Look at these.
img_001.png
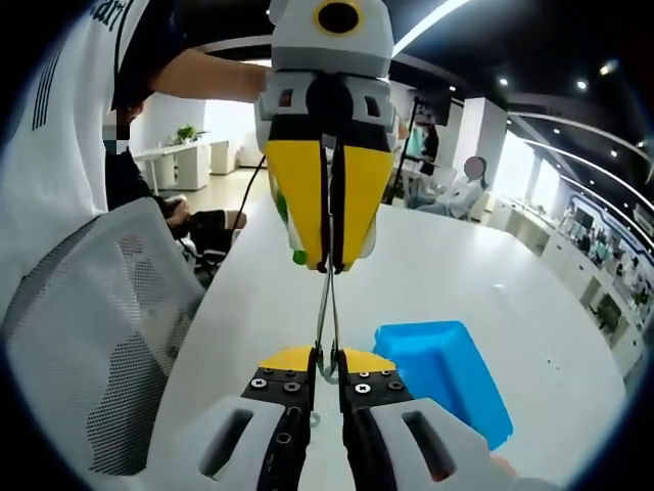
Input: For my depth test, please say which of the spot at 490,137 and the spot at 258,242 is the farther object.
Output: spot at 490,137
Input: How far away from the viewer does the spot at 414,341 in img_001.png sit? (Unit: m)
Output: 0.222
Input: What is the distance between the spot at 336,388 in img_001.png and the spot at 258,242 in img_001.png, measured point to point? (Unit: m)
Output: 0.313
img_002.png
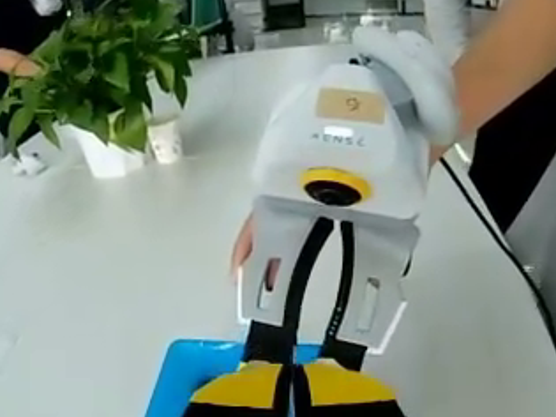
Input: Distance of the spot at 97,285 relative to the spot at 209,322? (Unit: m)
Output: 0.165
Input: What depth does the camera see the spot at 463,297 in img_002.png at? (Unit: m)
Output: 0.337
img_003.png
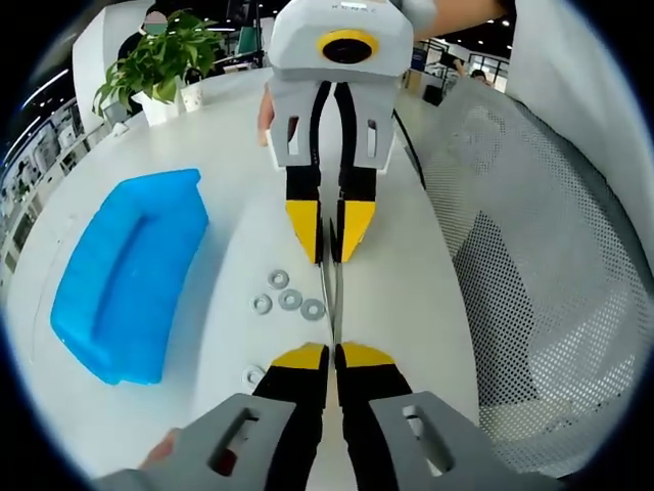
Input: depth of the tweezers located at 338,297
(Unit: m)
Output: 0.146
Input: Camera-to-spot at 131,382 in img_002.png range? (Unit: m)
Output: 0.298
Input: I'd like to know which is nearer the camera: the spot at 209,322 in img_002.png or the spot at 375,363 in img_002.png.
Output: spot at 375,363 in img_002.png
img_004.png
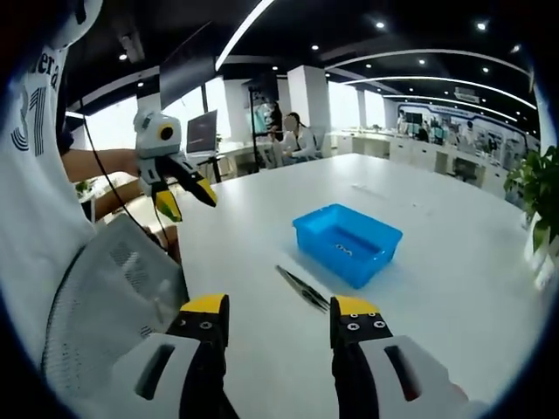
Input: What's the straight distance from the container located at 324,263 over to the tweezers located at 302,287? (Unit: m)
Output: 0.061
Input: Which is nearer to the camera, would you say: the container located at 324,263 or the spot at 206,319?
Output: spot at 206,319
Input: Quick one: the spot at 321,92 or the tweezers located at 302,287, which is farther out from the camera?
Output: spot at 321,92
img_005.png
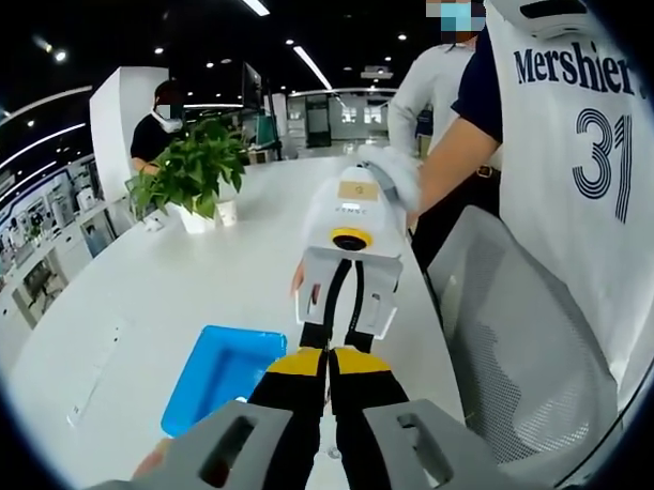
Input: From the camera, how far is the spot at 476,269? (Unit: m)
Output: 0.298
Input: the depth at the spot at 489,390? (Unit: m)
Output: 0.185
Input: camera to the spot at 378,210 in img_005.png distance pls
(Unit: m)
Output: 0.136
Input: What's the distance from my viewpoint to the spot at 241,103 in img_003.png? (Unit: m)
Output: 0.434
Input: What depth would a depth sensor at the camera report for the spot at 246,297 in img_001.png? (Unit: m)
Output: 0.284
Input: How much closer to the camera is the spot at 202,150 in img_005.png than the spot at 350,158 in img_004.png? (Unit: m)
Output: 0.573
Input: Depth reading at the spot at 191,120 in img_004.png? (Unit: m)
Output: 0.925
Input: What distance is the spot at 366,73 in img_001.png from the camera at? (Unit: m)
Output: 0.103
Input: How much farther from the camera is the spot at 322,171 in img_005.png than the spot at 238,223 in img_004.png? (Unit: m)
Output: 0.796
